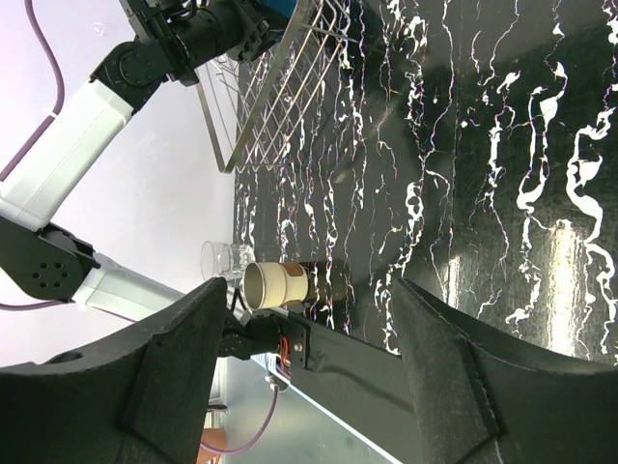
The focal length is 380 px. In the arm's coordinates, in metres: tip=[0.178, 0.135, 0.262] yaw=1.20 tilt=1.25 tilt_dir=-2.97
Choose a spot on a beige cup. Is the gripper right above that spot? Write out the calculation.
Beige cup: at (273, 284)
Going straight down, the gripper lands at: (586, 274)
Offset right in the image ≈ -0.389 m
Offset up in the image ≈ -0.019 m
Image right, in the arm's axes = (cos(yaw), sin(yaw)) = (cos(1.20), sin(1.20)) = (0.362, 0.932)
Image up, in the arm's axes = (-sin(yaw), cos(yaw)) = (-0.932, 0.362)
Move = offset right * image right + offset up * image up = -0.389 * (0.362, 0.932) + (-0.019) * (-0.932, 0.362) = (-0.123, -0.369) m
Target = tip + move = (0.178, 0.135) + (-0.123, -0.369) = (0.055, -0.234) m
Length of the move = sqrt((-0.123)^2 + (-0.369)^2) = 0.389 m
Lined up (within 0.02 m)? 0.389 >= 0.02, so no
